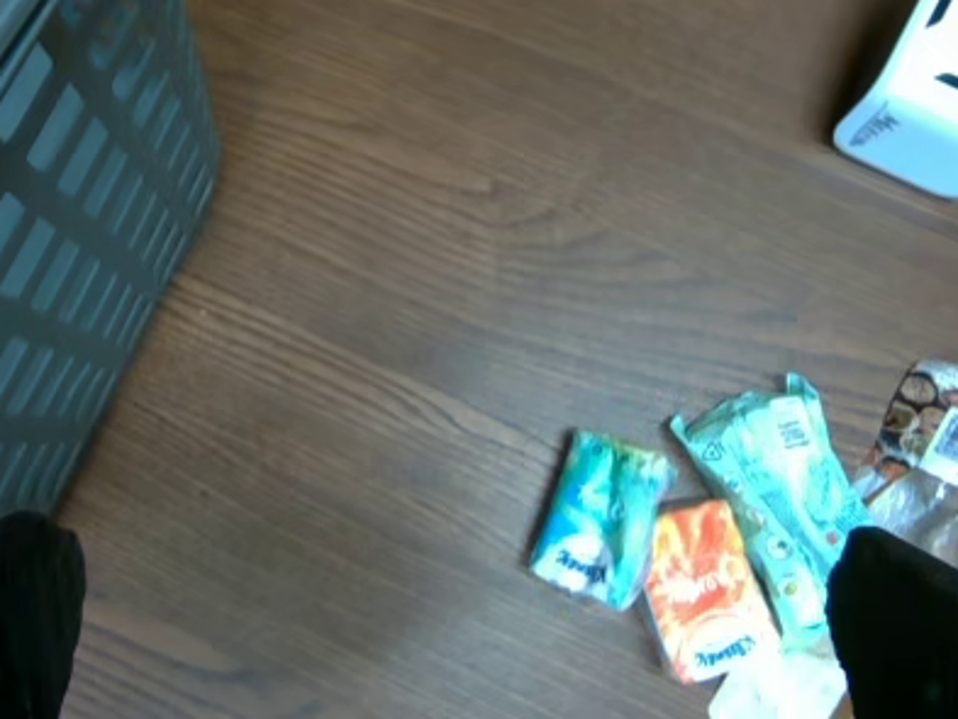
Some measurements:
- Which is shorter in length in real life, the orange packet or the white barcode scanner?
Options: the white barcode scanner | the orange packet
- the orange packet
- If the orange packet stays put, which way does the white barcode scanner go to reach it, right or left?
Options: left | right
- left
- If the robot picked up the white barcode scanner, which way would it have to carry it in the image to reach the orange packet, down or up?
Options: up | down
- down
